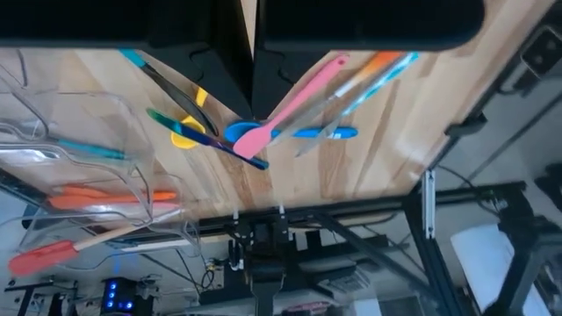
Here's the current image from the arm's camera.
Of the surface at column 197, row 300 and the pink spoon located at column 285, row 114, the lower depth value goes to the pink spoon located at column 285, row 114.
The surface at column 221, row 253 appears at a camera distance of 346 cm.
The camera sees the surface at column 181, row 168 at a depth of 48 cm.
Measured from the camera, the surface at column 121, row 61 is 30 cm away.
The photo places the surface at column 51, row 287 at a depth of 393 cm.
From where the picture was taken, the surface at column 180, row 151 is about 45 cm away.
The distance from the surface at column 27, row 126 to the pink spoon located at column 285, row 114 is 33 cm.
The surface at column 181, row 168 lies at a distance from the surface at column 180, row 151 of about 5 cm.
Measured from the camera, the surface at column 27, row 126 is 37 cm away.
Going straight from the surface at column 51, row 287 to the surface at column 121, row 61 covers 509 cm.
